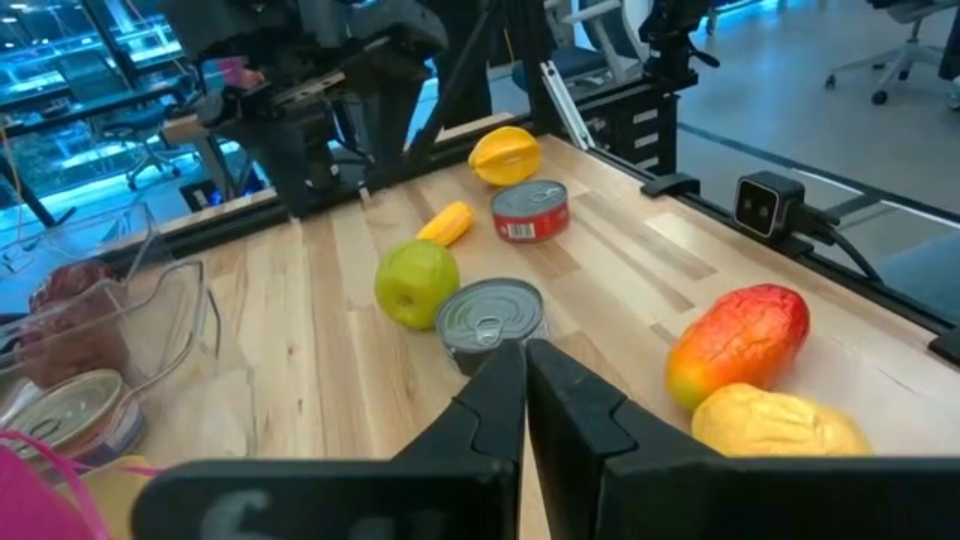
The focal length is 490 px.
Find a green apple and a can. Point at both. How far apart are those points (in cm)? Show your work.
Green apple: at (417, 275), depth ≈ 39.2 cm
Can: at (491, 312), depth ≈ 38.1 cm
Difference across the image ≈ 6.6 cm
Depth difference = 39.2 - 38.1 = 1.1 cm
Straight-line distance = √(difference across the image² + depth difference²) = √(6.6² + 1.1²) = 6.7 cm
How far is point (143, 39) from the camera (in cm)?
347.0
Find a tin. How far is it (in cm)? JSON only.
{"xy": [75, 419], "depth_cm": 36.1}
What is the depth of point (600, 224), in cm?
51.0
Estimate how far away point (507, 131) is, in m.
0.63
